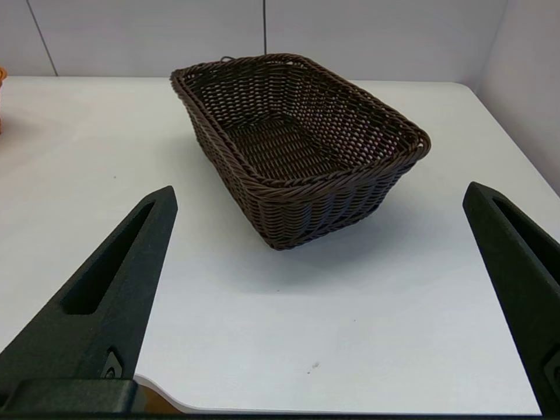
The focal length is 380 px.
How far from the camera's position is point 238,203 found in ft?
1.441

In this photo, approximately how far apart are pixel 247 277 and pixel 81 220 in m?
0.216

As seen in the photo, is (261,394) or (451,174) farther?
(451,174)

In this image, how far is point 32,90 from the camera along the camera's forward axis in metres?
0.708

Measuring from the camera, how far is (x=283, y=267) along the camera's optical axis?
0.384m

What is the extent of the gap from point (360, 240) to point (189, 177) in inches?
9.17

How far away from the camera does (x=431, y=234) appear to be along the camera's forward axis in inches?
16.91

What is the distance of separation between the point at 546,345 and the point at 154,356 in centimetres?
28.8

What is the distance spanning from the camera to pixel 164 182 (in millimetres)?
484

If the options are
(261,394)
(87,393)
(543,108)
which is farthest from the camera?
(543,108)

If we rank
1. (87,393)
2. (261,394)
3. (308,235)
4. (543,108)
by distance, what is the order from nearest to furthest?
(87,393)
(261,394)
(308,235)
(543,108)

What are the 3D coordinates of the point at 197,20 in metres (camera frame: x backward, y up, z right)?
(-0.669, 0.345, -0.149)

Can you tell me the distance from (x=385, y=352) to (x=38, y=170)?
0.501 m

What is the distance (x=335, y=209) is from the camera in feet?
1.225

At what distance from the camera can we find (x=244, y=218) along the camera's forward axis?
439 mm

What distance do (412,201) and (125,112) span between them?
49.2 cm

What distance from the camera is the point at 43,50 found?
2.288 ft

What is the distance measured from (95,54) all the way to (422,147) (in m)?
0.645

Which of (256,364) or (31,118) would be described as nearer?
(256,364)

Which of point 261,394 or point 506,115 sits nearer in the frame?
point 261,394

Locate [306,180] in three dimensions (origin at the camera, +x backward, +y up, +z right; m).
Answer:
(-0.332, 0.025, 0.022)

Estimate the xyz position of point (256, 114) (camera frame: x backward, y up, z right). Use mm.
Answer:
(-578, 146, -36)

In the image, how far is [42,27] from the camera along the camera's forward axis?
0.667m
